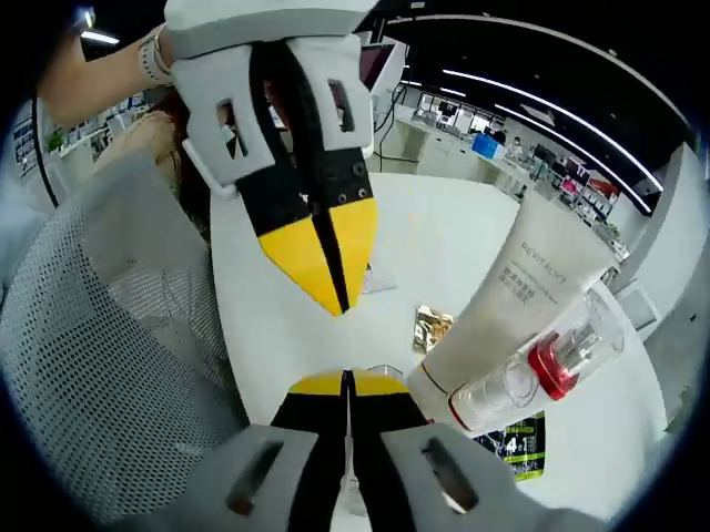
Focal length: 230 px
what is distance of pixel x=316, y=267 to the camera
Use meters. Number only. 0.090
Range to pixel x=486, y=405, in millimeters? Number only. 86
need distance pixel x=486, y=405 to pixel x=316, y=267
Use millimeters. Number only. 105
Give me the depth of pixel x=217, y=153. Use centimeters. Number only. 6.5
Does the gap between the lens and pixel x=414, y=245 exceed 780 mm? No.
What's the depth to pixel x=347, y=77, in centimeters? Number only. 7.7
